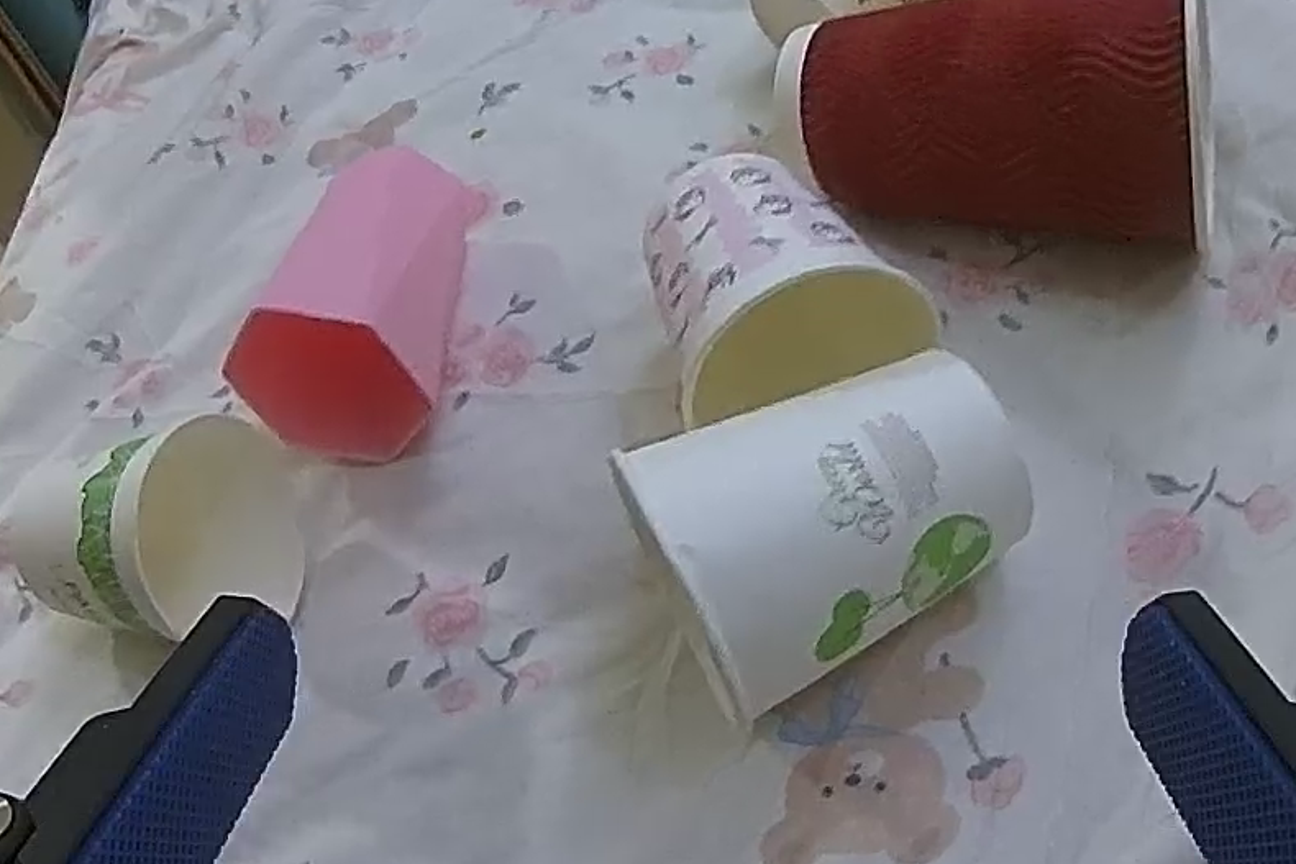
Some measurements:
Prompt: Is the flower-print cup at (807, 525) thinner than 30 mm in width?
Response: nope

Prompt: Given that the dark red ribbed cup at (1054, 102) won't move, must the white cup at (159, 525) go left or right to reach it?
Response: right

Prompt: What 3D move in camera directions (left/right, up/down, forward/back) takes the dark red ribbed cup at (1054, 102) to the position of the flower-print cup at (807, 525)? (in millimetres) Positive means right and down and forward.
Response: -72, 99, -53

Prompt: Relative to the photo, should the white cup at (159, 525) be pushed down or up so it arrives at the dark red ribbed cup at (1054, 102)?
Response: up

